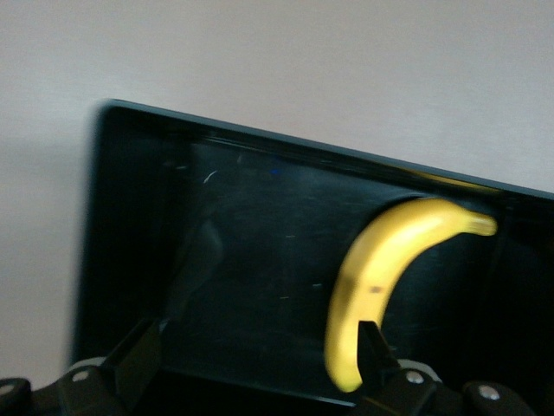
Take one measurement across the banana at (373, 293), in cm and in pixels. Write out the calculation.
Real span ≈ 16.0 cm
Opposite edges: (325, 349), (453, 203)
Span in pixels = √((453 − 325)² + (349 − 203)²) = 194 px
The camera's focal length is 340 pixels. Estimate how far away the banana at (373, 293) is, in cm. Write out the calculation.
Distance from the camera = focal length × real span / span in pixels = 340 × 16.0 / 194 = 28.0 cm
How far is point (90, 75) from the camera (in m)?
0.274
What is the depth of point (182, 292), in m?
0.305
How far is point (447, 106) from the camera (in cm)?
27.4
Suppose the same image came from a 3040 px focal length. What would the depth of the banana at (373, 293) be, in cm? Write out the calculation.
Distance from the camera = focal length × real span / span in pixels = 3040 × 16.0 / 194 = 250.7 cm
